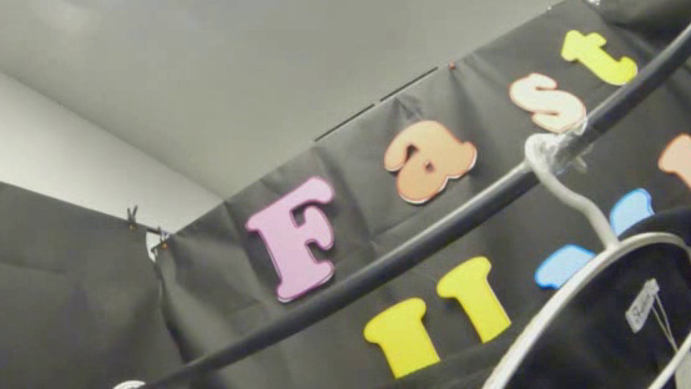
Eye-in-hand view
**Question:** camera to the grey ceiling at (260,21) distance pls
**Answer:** The image puts the grey ceiling at (260,21) at a depth of 6.1 feet.

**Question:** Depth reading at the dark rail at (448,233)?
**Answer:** The distance from the camera to the dark rail at (448,233) is 0.9 feet.

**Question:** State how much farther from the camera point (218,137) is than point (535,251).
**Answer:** The camera's distance to point (218,137) is greater than its distance to point (535,251) by 5.0 feet.

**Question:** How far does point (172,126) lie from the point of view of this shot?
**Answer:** The depth of point (172,126) is 7.1 feet.

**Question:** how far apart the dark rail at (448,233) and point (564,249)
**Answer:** As the crow flies, the dark rail at (448,233) to point (564,249) is 2.4 feet.

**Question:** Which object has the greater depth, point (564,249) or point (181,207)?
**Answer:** From the camera's viewpoint, the farther of point (564,249) and point (181,207) is point (181,207).

